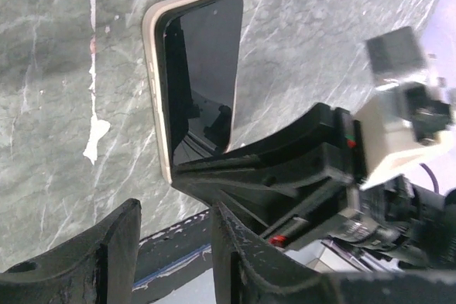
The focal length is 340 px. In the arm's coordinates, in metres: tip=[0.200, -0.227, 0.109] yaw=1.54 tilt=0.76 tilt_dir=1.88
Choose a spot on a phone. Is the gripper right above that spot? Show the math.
Phone: pixel (192, 23)
Where the gripper would land: (71, 119)
Offset right in the picture: about 0.079 m
Offset up in the picture: about 0.049 m
Picture right, in the arm's axes = (cos(yaw), sin(yaw)) = (cos(1.54), sin(1.54)) = (0.031, 1.000)
Picture up, in the arm's axes = (-sin(yaw), cos(yaw)) = (-1.000, 0.031)
Move = offset right * picture right + offset up * picture up = 0.079 * (0.031, 1.000) + 0.049 * (-1.000, 0.031) = (-0.047, 0.081) m
Target = tip + move = (0.200, -0.227) + (-0.047, 0.081) = (0.153, -0.146) m
Length of the move = sqrt((-0.047)^2 + 0.081^2) = 0.094 m
Lined up (within 0.02 m)? 0.094 >= 0.02, so no
